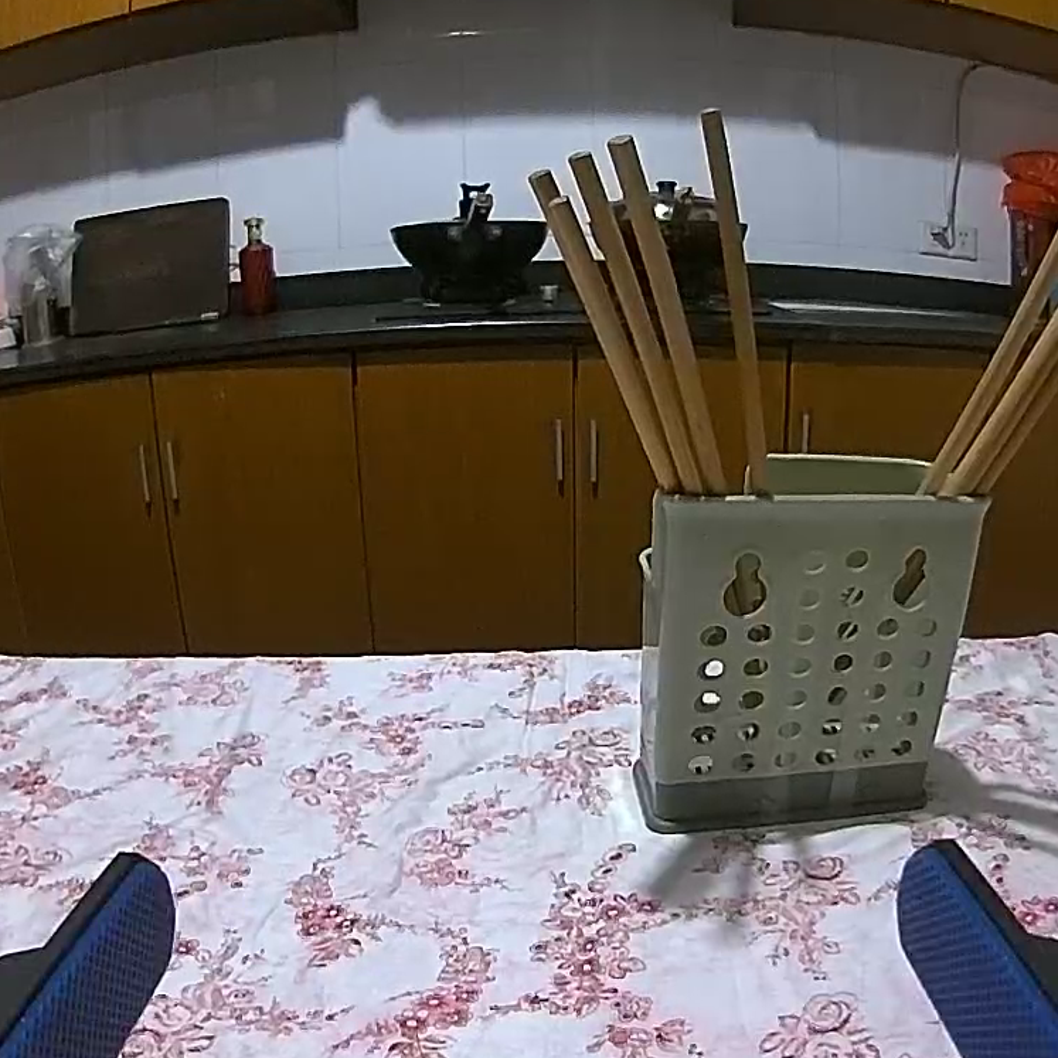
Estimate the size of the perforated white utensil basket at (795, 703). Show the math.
Real size ≈ 15.8 cm
Edge pixels: (806, 820), (816, 455)
Size in the image = √((816 - 806)² + (820 - 455)²) = 365 px
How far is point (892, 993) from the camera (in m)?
0.260
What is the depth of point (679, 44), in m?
1.753
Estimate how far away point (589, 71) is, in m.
1.777
